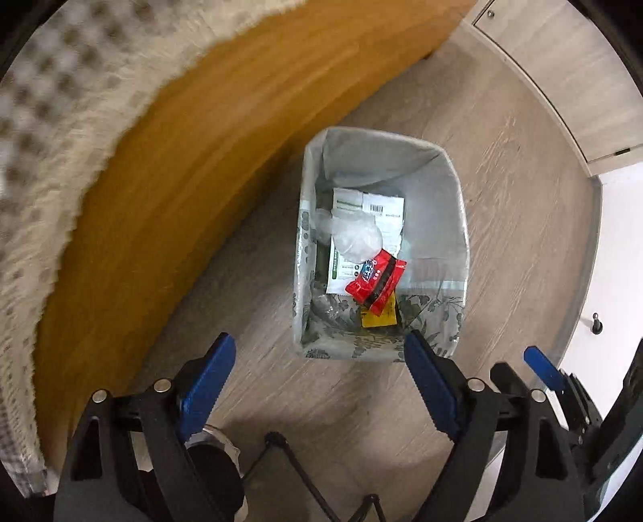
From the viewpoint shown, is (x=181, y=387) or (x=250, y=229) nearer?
(x=181, y=387)

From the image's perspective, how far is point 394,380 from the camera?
1.081 feet

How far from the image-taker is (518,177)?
299mm

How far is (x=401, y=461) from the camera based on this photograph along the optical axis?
33.5 cm

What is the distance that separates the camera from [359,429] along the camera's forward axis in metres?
0.331

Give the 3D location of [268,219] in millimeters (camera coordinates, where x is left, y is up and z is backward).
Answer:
(67, 69, -322)

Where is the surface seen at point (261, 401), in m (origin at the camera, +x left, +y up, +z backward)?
(0.085, -0.194, -0.326)

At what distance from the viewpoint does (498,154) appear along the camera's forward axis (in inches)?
11.62

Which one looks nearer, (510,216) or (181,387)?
(181,387)

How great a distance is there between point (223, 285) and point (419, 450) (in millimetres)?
439

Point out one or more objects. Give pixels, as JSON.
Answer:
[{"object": "pale cupboard door", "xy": [554, 72]}, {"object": "lined bin", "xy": [453, 224]}]

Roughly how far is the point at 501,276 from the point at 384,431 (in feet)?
0.990

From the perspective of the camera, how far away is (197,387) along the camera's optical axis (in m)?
0.073

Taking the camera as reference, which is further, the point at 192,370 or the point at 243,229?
the point at 243,229

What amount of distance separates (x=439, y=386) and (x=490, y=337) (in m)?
0.305

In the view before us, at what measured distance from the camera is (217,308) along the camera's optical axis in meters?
0.320

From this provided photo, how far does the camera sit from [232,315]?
0.322m

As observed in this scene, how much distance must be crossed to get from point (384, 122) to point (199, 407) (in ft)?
1.164
